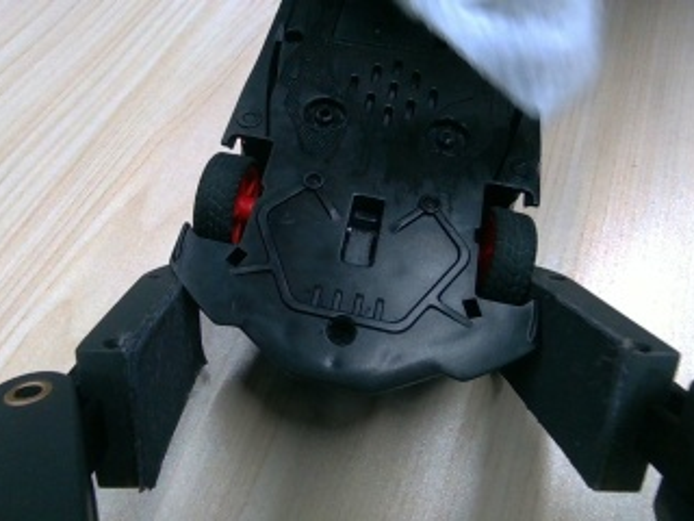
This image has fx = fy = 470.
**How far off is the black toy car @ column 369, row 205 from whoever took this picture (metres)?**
0.086 m

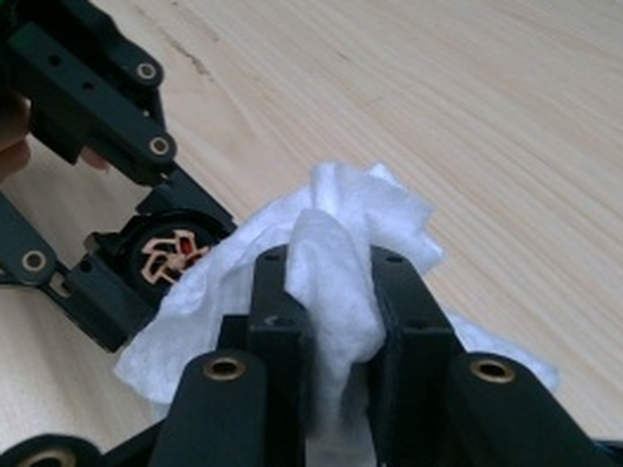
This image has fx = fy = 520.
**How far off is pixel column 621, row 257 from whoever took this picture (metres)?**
0.229 m

